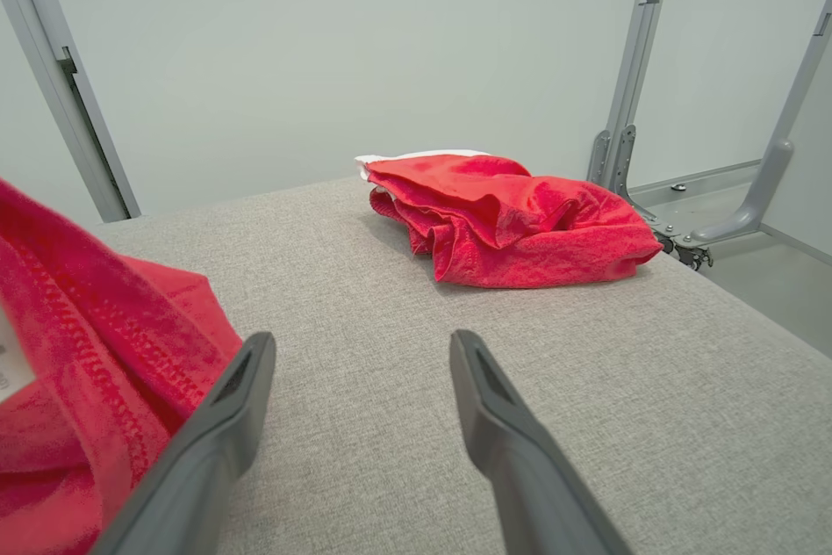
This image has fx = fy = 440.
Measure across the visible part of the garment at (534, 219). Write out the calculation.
Physical size ≈ 17.3 cm
Opposite edges: (388, 217), (643, 222)
Size in pixels = √((643 - 388)² + (222 - 217)²) = 255 px
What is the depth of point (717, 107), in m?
1.01
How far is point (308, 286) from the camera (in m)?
0.30
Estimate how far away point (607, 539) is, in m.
0.06
